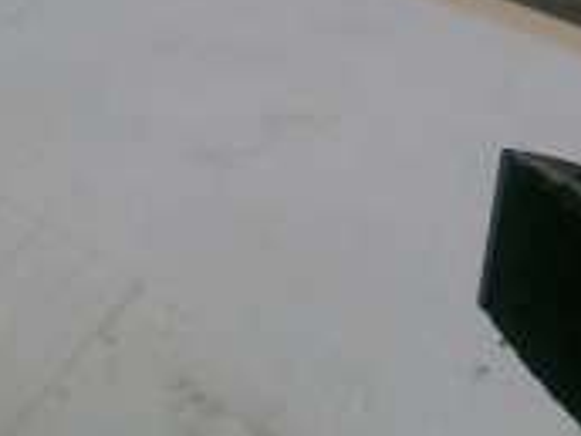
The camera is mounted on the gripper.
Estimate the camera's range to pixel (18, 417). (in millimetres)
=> 191 mm.
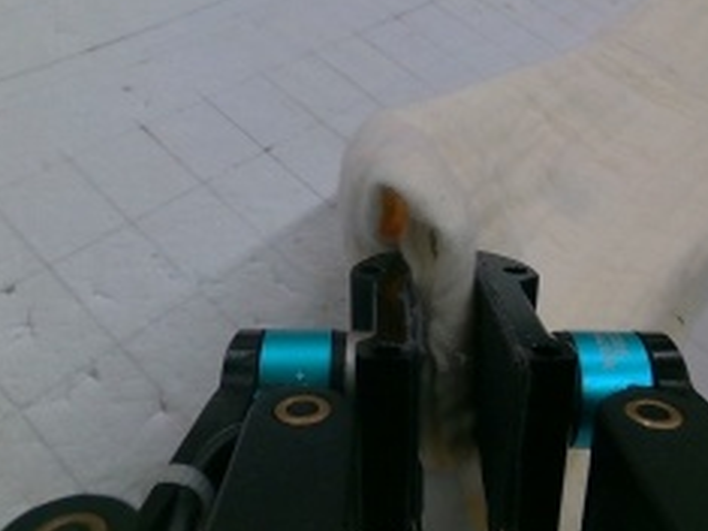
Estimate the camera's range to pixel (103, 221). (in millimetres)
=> 145 mm.
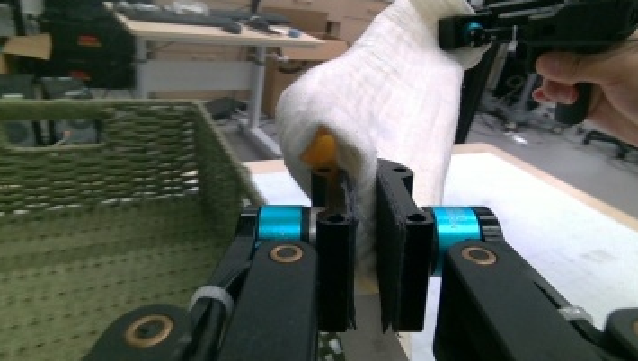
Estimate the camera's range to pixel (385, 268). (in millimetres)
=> 94 mm.
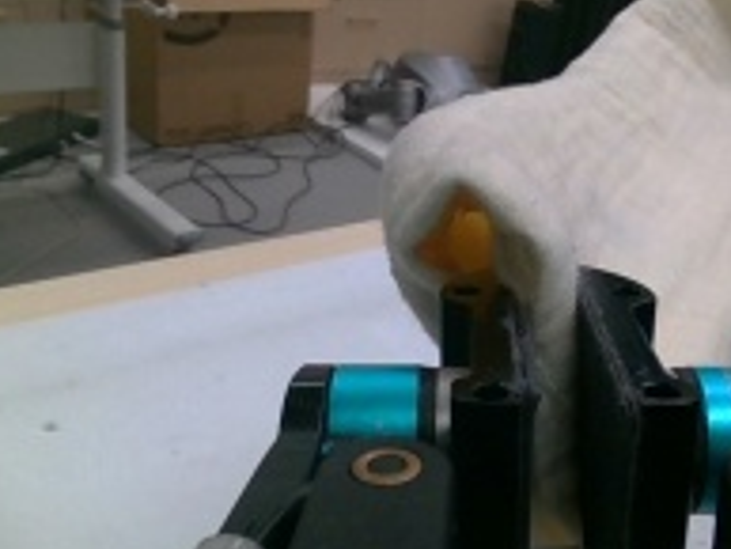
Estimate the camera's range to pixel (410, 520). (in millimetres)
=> 64 mm.
